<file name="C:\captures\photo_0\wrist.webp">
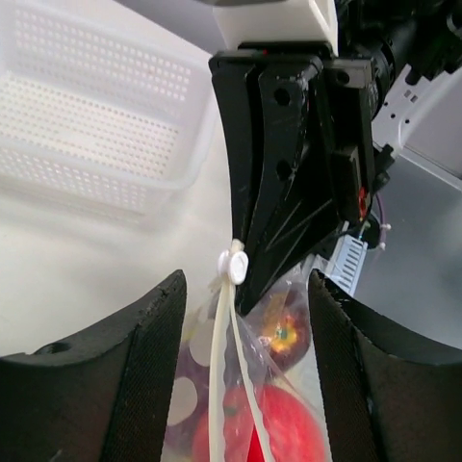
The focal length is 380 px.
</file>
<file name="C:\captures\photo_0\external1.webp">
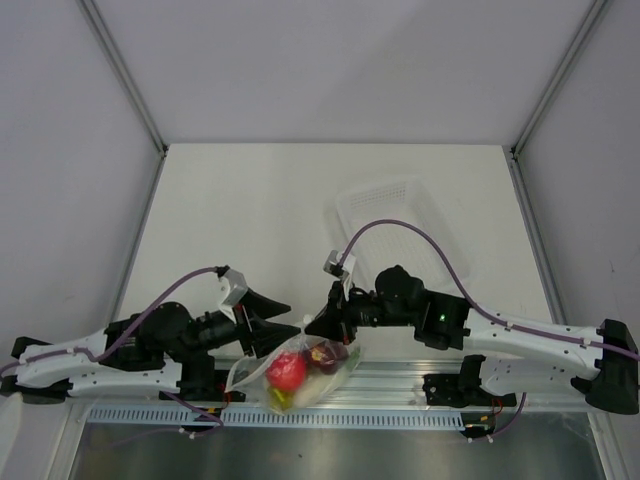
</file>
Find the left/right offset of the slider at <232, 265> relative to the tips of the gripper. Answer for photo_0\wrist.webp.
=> 0.7 centimetres left
